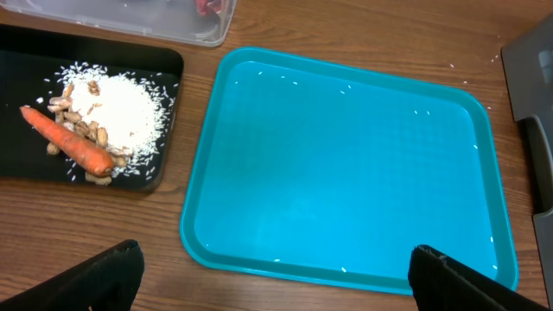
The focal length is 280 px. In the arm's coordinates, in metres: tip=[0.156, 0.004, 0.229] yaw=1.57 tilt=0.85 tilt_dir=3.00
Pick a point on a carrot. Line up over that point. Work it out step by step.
Carrot: at (91, 156)
Going straight down, the gripper lands at: (242, 264)
Gap right in the image ≈ -0.166 m
Gap up in the image ≈ 0.105 m
Image right, in the arm's axes = (cos(yaw), sin(yaw)) = (cos(1.57), sin(1.57)) = (0.001, 1.000)
Image up, in the arm's axes = (-sin(yaw), cos(yaw)) = (-1.000, 0.001)
Move = gap right × image right + gap up × image up = -0.166 × (0.001, 1.000) + 0.105 × (-1.000, 0.001) = (-0.105, -0.166) m
Target = tip + move = (0.156, 0.004) + (-0.105, -0.166) = (0.051, -0.162) m
Length of the move = √((-0.105)² + (-0.166)²) = 0.196 m
Lined up to begin with (within 0.02 m)? 0.196 ≥ 0.02, so no
